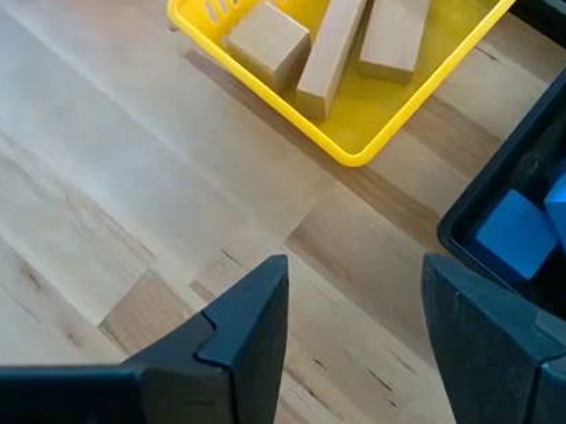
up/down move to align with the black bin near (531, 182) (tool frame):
2.0 centimeters down
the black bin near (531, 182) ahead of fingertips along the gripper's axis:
12.7 centimeters
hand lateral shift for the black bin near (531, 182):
10.3 centimeters to the right
